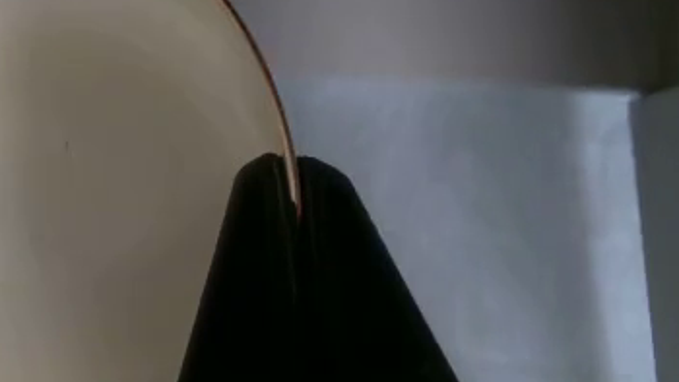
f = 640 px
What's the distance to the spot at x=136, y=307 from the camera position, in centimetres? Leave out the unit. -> 16.1
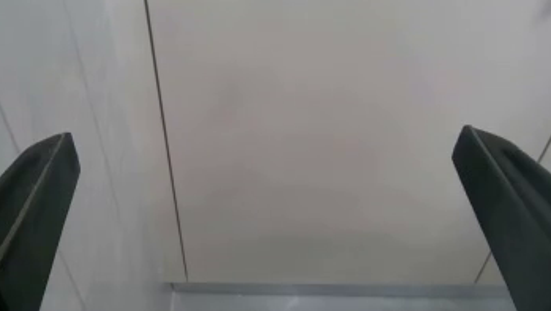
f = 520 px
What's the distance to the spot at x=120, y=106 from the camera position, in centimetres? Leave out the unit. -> 46.4
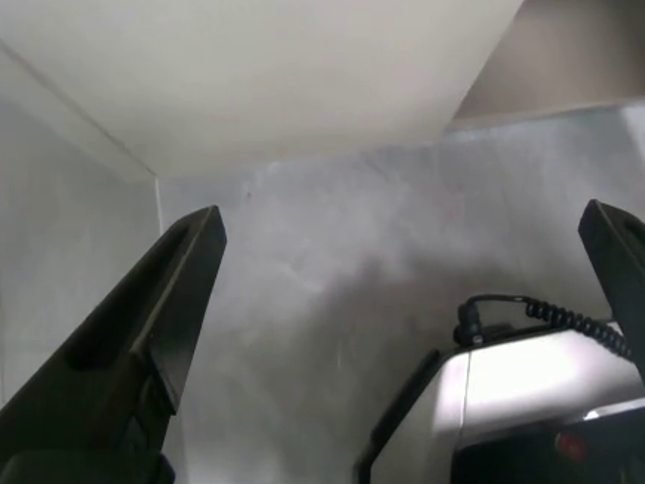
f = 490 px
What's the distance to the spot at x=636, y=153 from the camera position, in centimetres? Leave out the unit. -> 80.4
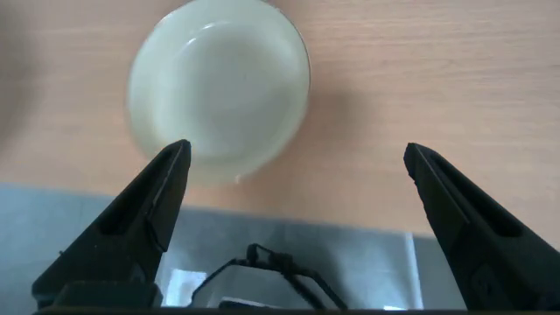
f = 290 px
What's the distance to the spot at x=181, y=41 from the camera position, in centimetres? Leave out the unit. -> 21.4
